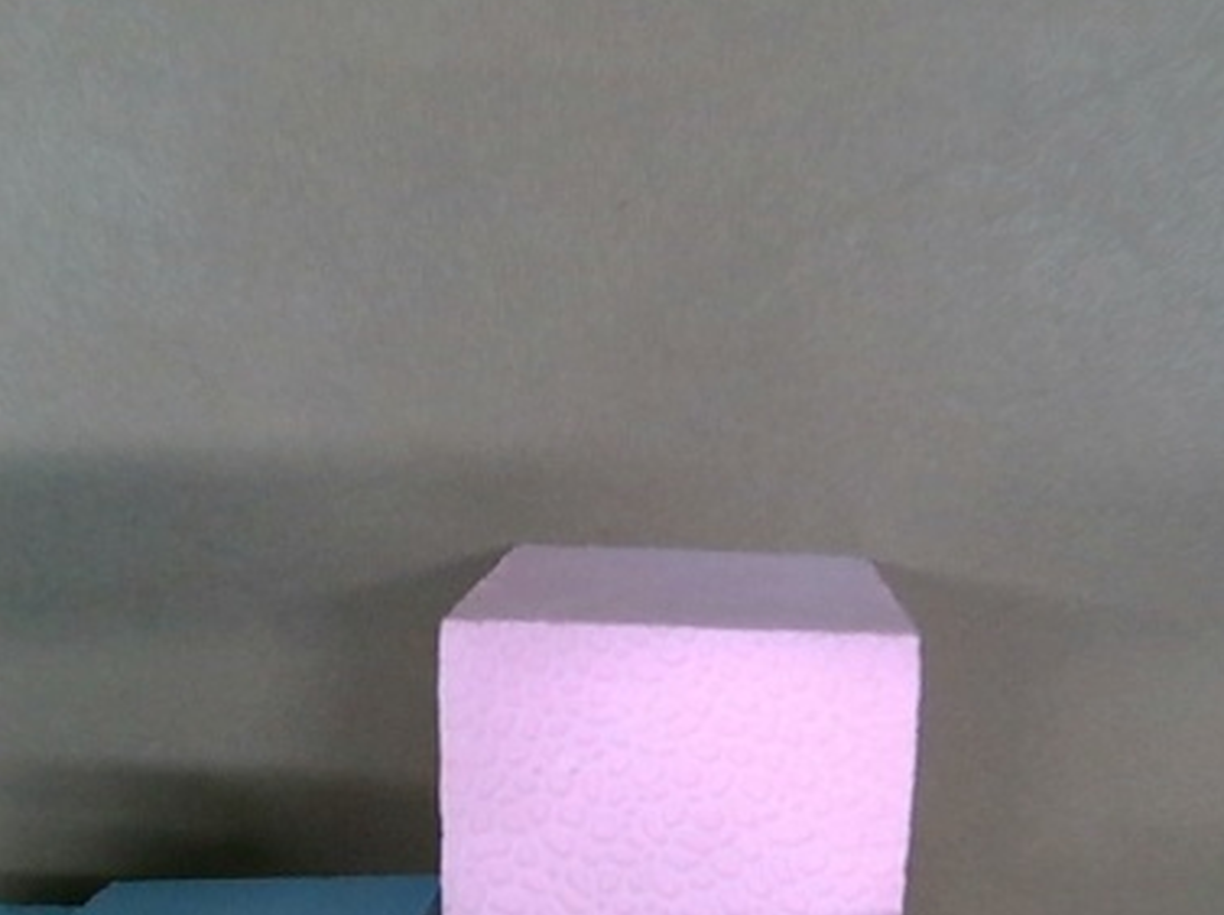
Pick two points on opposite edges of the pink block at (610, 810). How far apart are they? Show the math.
Actual span ≈ 5.7 cm
Endpoints: (442, 805), (906, 819)
Span in pixels = √((906 − 442)² + (819 − 805)²) = 464 px
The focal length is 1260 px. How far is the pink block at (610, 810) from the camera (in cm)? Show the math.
Depth = focal length × actual span ÷ span in pixels = 1260 × 5.7 ÷ 464 = 15.5 cm
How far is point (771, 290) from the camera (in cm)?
21.1
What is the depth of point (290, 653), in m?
0.22
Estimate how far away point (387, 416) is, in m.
0.21
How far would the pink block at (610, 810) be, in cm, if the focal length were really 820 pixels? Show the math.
Depth = focal length × actual span ÷ span in pixels = 820 × 5.7 ÷ 464 = 10.1 cm
